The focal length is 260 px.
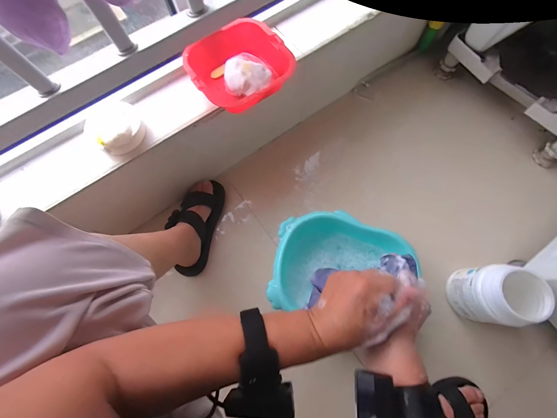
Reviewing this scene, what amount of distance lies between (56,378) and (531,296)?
2.189 ft

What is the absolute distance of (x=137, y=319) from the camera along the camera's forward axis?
28.3cm

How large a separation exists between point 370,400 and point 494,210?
74.9 cm

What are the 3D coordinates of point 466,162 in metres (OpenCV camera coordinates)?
(0.583, -0.145, 0.798)

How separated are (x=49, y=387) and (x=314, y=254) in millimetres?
500

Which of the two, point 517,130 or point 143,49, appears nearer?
point 143,49

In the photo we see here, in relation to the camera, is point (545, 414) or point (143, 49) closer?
point (143, 49)

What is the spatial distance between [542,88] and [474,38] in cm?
32.2

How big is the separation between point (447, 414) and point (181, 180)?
775 mm

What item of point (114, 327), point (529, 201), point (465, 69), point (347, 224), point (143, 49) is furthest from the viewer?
point (465, 69)

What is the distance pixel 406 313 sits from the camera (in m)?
0.268

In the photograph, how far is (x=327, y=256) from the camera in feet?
2.013

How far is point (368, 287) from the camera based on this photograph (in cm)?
26.6

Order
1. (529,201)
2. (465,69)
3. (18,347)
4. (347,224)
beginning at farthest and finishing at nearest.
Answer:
(465,69) → (529,201) → (347,224) → (18,347)

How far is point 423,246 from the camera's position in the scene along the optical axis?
32.52 inches

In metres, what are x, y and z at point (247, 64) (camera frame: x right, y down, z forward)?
(-0.061, -0.278, 0.495)

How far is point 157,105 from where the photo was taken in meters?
0.554

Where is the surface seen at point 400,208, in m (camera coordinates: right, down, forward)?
(0.418, 0.000, 0.881)

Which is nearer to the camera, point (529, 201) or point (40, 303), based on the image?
point (40, 303)

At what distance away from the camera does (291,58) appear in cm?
48.5

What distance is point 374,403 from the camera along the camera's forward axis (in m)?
0.218

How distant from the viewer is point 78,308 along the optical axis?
232 mm

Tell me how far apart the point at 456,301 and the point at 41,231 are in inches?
28.79
